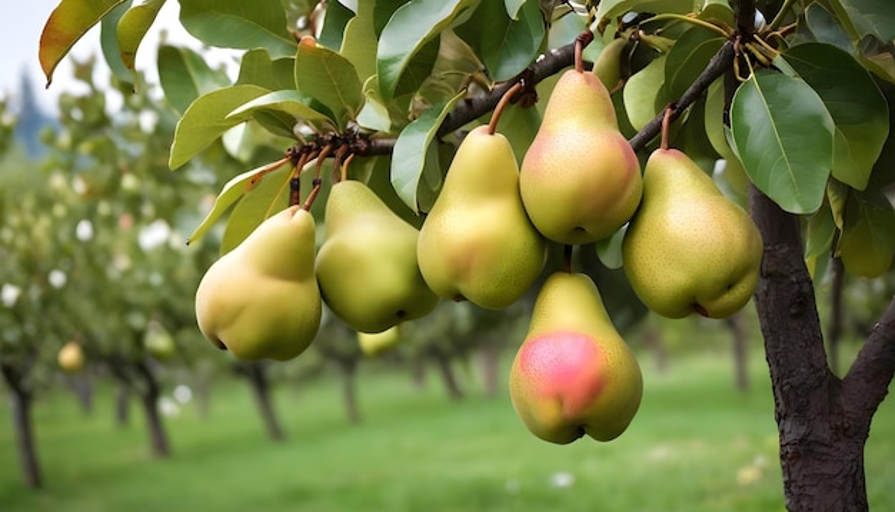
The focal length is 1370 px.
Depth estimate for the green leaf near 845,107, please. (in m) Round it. 0.82 m
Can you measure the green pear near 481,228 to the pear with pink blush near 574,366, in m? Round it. 0.09 m
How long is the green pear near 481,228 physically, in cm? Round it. 10 cm
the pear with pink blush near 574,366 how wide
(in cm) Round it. 7 cm
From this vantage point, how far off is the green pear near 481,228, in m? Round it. 0.78 m
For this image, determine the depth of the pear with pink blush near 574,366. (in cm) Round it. 78 cm
